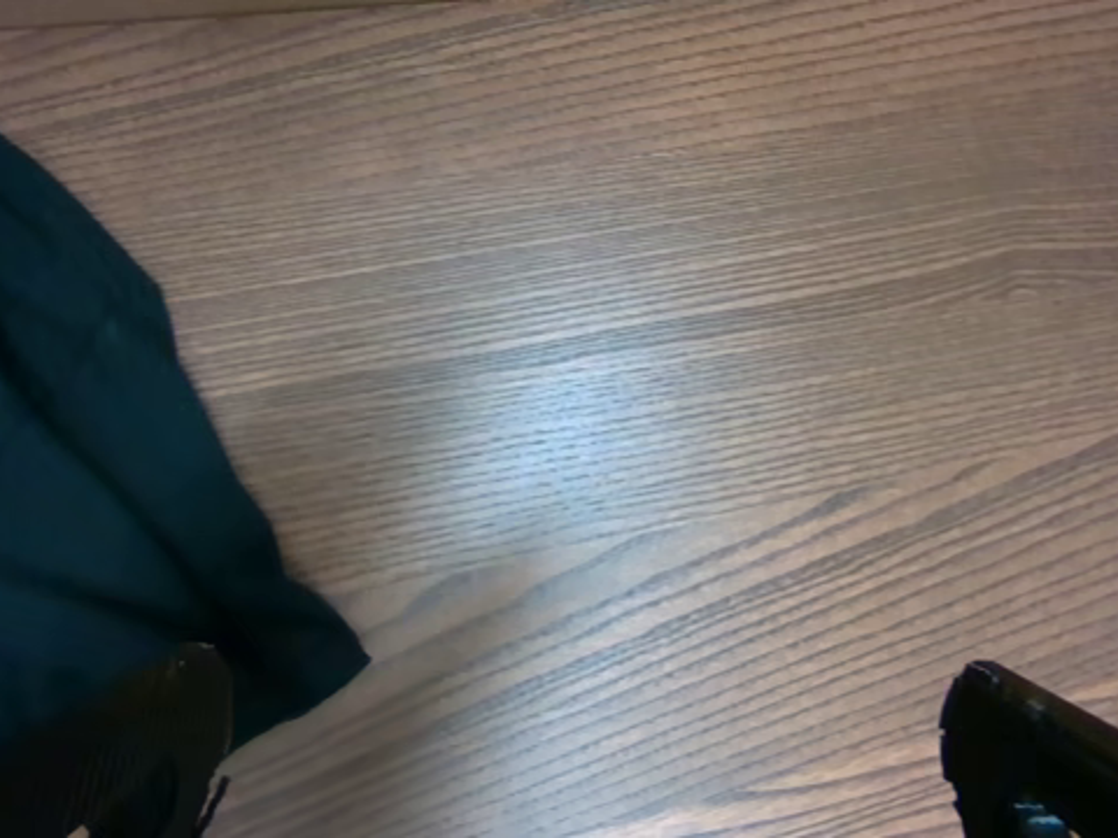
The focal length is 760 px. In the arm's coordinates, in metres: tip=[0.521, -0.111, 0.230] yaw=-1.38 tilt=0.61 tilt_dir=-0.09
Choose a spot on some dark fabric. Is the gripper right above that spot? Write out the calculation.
Dark fabric: pixel (59, 538)
Spot straight below the gripper: (482, 565)
Gap right in the image: about -0.158 m
Gap up in the image: about 0.010 m
Image right, in the arm's axes = (cos(yaw), sin(yaw)) = (cos(-1.38), sin(-1.38)) = (0.190, -0.982)
Image up, in the arm's axes = (-sin(yaw), cos(yaw)) = (0.982, 0.190)
Move = gap right * image right + gap up * image up = -0.158 * (0.190, -0.982) + 0.010 * (0.982, 0.190) = (-0.020, 0.157) m
Target = tip + move = (0.521, -0.111) + (-0.020, 0.157) = (0.501, 0.046) m
Length of the move = sqrt((-0.020)^2 + 0.157^2) = 0.158 m
Lined up (within 0.02 m)? 0.158 >= 0.02, so no
